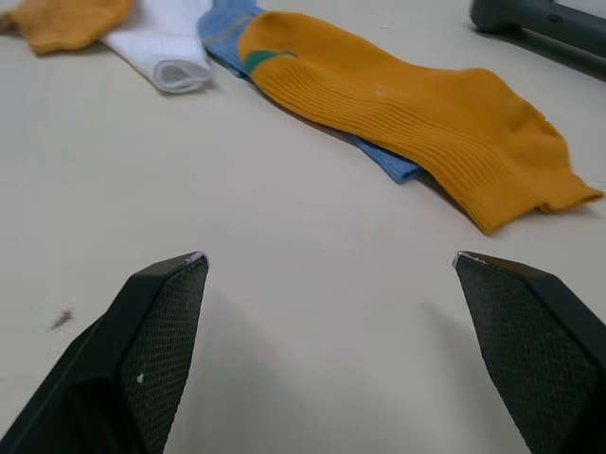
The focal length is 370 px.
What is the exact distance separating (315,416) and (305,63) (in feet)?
0.65

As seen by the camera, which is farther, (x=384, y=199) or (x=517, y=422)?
(x=384, y=199)

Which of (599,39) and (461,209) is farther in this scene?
(599,39)

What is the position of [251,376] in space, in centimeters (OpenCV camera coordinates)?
(-1.5, 4.4, 10.7)

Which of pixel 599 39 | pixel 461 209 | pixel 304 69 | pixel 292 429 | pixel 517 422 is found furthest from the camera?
pixel 599 39

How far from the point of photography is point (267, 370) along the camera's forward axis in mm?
109

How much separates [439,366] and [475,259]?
0.123 ft

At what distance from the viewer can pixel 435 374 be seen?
109 millimetres

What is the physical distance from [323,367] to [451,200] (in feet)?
0.35

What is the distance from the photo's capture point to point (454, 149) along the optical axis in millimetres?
178

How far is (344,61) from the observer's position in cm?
23.5

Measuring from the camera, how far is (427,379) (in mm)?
108

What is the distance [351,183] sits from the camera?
0.580 ft

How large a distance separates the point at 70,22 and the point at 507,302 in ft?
0.95

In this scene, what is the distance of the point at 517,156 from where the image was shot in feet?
0.62

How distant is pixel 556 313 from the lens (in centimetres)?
6.5

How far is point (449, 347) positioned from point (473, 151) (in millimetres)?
105

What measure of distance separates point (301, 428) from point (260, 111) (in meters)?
0.17

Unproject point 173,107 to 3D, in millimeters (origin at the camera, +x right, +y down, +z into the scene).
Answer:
(-71, -66, 205)

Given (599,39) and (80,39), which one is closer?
(80,39)

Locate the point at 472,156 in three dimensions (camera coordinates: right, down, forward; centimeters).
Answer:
(8.2, -3.3, 17.7)

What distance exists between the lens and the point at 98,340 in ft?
0.20

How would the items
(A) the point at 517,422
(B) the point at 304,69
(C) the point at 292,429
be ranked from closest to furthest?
(A) the point at 517,422 → (C) the point at 292,429 → (B) the point at 304,69
